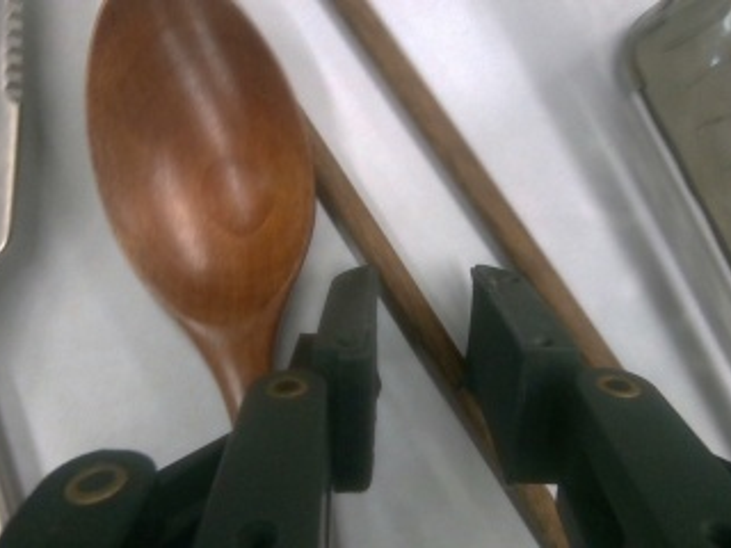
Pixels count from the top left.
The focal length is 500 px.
The distance between the lens and the spot at pixel (231, 170) is 3.5in.
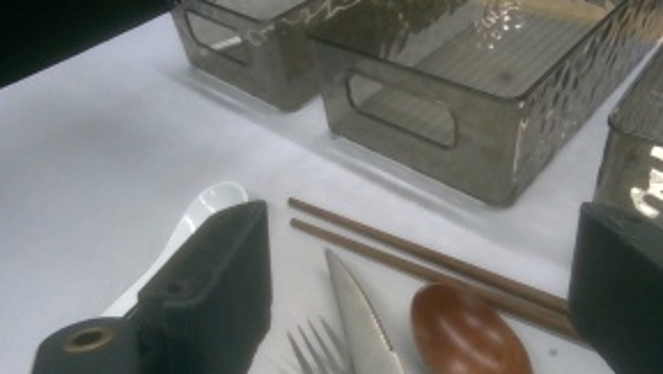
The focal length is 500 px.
The distance between the lens and the spot at pixel (476, 294) is 8.9in.
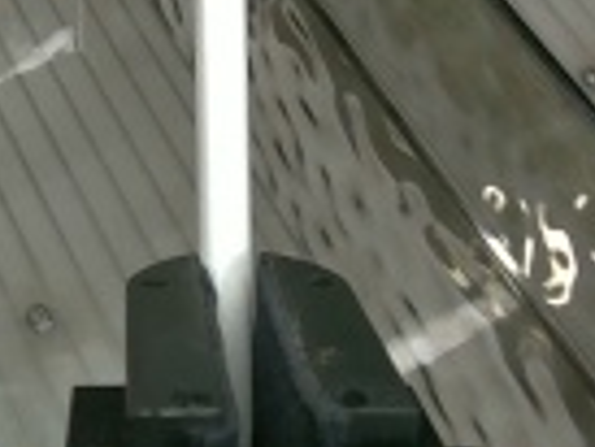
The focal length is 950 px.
The distance between the lens and the spot at pixel (62, 371) is 9.2in.
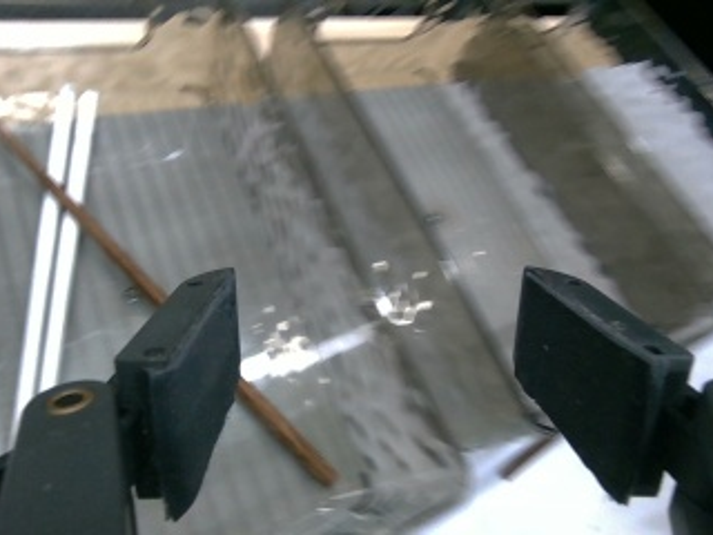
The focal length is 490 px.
The distance between the lens and the spot at pixel (14, 235) is 8.4in.
